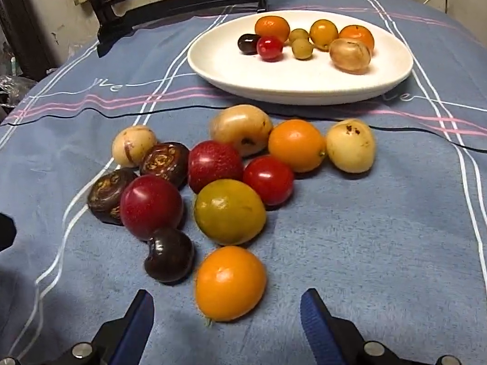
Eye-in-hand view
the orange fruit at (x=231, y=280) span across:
3.9 centimeters.
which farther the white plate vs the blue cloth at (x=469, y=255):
The white plate.
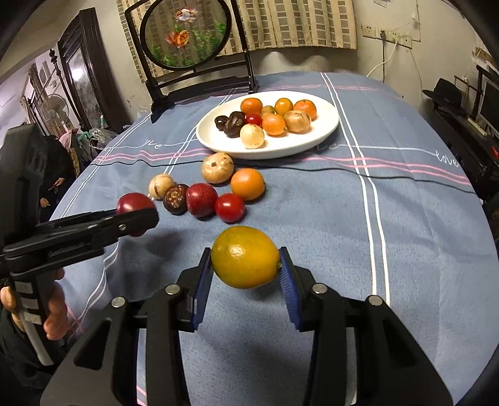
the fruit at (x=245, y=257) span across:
4.0 centimeters.
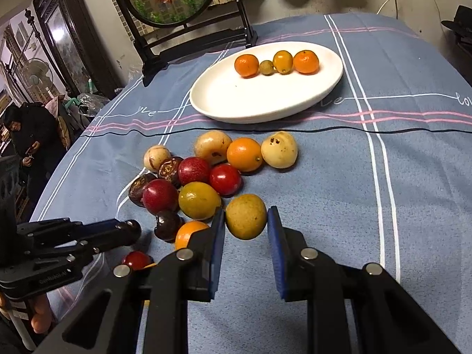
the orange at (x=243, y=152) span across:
3.6 centimeters.
